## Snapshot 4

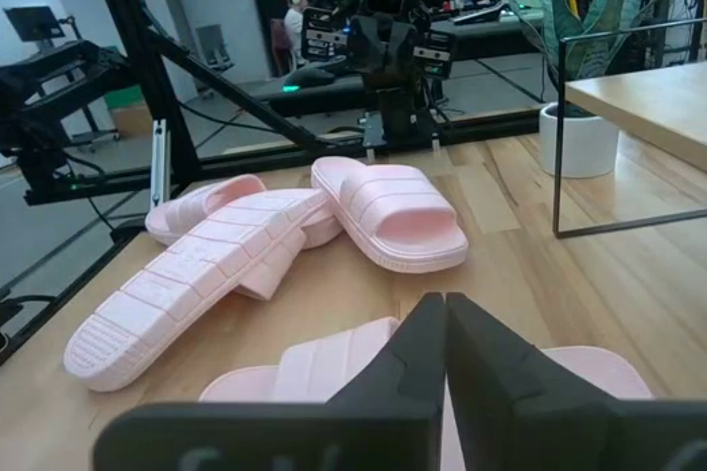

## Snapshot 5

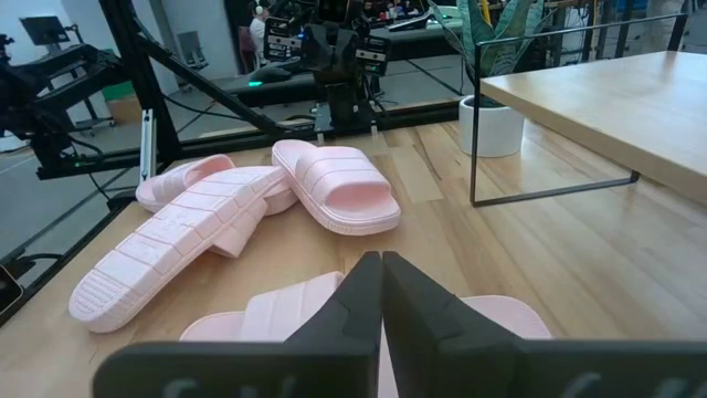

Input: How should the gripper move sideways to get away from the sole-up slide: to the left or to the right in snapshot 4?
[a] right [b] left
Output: a
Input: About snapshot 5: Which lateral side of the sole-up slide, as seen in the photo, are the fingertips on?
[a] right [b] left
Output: a
